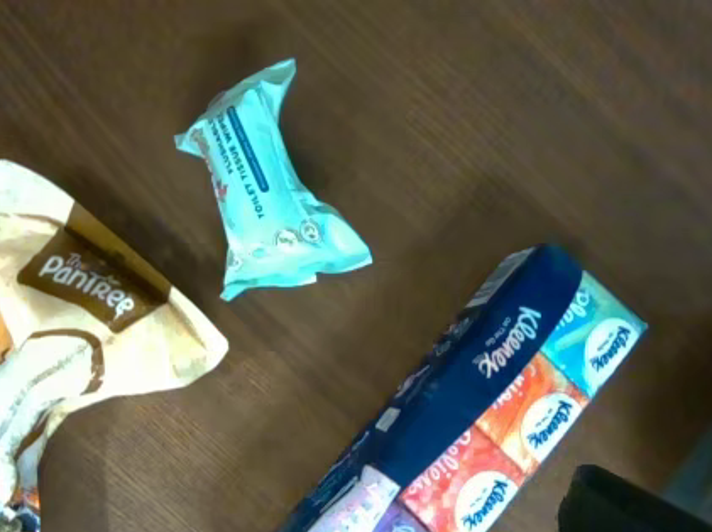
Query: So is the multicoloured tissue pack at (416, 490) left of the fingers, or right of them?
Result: Right
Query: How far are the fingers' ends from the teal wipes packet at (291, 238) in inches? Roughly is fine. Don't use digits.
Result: Eight inches
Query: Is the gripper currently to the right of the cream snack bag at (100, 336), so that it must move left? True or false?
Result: True
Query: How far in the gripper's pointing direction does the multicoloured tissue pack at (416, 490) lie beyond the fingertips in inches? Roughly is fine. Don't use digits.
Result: Five inches
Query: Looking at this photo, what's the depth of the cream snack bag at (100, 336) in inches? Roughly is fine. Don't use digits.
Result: Eleven inches
